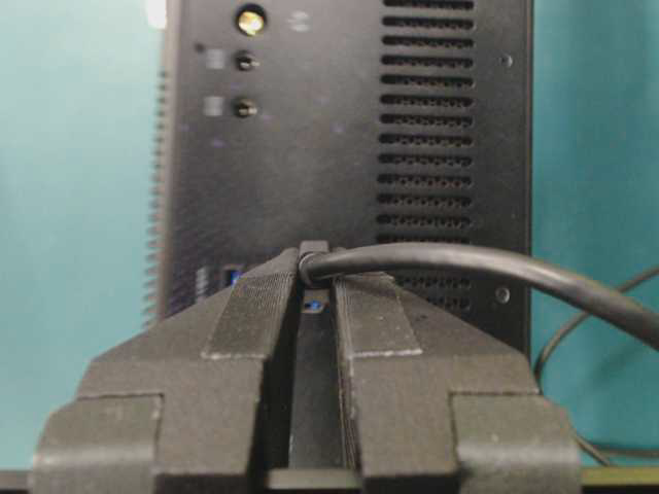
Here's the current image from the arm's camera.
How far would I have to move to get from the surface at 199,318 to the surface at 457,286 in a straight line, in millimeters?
112
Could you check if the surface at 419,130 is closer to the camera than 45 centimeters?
Yes.
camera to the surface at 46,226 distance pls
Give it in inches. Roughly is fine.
15
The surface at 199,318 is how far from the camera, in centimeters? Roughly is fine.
11
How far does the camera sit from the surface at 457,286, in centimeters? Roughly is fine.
20
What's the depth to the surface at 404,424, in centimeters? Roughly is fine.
8
